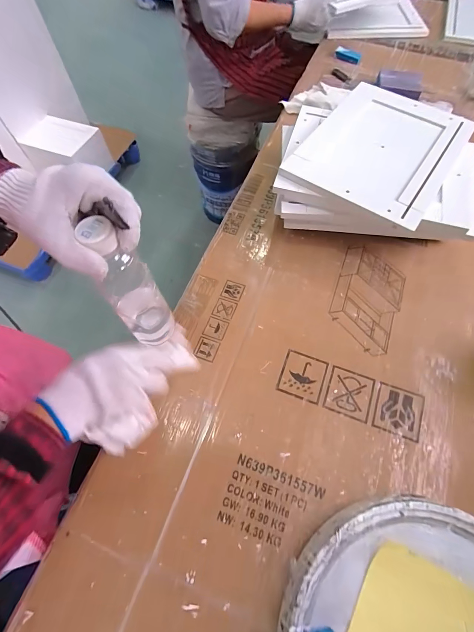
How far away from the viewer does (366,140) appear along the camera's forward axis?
1.581 feet

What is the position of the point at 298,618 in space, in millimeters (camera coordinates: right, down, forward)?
(61, 297, 308)

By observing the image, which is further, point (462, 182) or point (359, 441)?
point (462, 182)

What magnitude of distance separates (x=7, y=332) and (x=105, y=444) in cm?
23.7

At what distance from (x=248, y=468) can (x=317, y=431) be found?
10.1cm

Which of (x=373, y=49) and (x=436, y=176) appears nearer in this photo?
(x=436, y=176)

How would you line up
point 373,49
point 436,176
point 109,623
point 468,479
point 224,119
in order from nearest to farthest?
1. point 109,623
2. point 468,479
3. point 436,176
4. point 373,49
5. point 224,119

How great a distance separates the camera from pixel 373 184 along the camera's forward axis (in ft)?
1.44

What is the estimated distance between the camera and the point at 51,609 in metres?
0.34

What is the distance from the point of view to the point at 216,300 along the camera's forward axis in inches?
19.71

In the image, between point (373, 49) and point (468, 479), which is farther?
point (373, 49)

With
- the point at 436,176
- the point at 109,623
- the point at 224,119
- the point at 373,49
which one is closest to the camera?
the point at 109,623

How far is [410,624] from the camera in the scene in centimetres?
31.6

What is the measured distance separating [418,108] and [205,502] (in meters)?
0.68

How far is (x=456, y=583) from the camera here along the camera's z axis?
0.32 m

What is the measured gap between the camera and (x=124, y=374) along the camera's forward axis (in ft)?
1.24

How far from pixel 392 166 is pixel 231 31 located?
545mm

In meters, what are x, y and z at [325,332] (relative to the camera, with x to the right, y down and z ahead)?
(0.136, 0.024, 0.471)

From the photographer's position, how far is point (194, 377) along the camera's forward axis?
17.60 inches

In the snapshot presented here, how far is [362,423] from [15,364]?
488 millimetres

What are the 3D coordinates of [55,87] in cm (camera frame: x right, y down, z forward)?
(-77.3, -97.6, 133.6)

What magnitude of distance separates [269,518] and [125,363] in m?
0.25

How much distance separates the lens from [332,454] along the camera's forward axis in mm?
398
